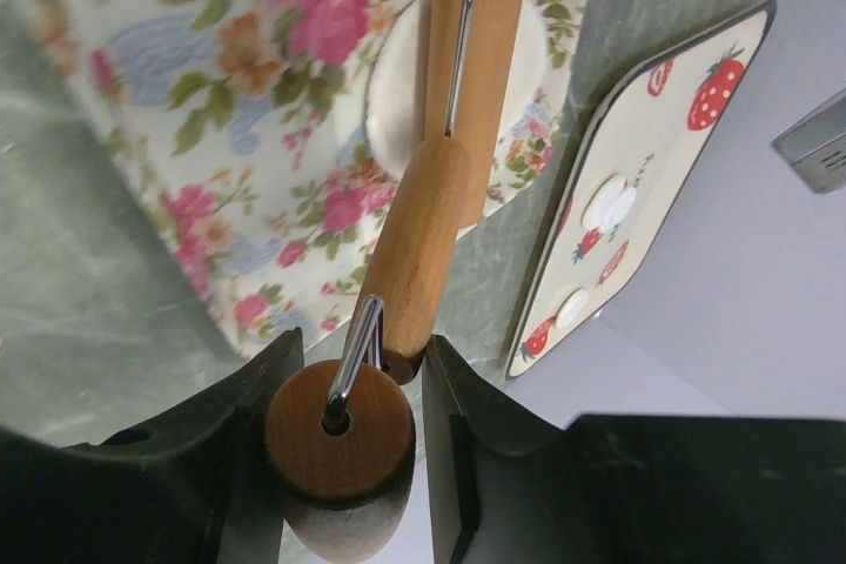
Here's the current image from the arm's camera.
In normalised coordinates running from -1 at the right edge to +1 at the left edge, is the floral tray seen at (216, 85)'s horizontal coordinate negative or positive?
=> Positive
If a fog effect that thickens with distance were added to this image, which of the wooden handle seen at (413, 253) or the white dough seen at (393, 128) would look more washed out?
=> The white dough
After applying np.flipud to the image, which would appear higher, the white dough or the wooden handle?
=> The wooden handle
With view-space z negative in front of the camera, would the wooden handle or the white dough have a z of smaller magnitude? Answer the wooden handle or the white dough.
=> The wooden handle
